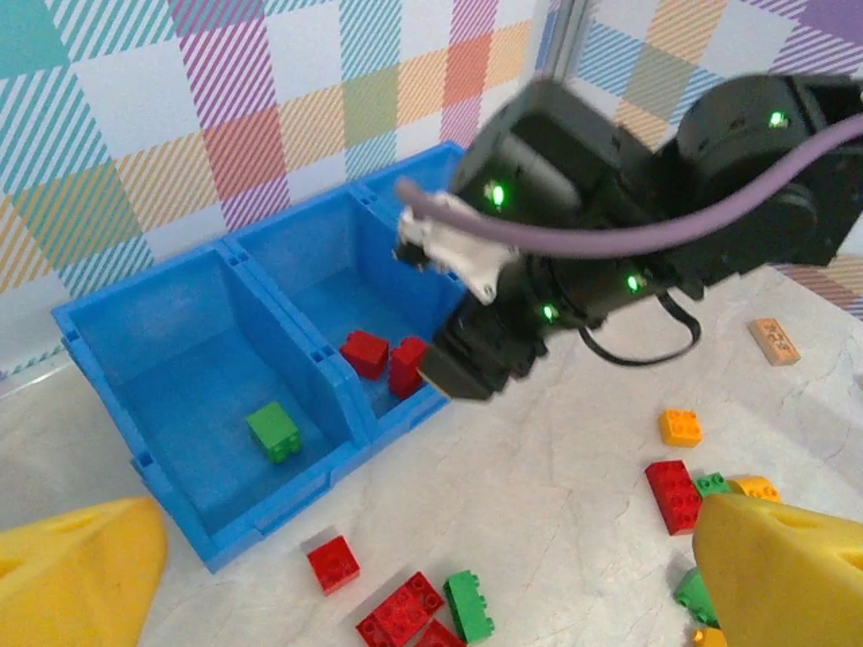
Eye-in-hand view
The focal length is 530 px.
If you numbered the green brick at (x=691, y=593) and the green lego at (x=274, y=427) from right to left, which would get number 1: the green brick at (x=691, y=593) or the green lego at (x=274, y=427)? the green brick
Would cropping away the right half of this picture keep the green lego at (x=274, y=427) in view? yes
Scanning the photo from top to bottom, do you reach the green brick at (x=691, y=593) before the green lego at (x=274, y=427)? no
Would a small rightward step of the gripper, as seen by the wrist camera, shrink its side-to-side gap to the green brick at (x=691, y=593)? yes
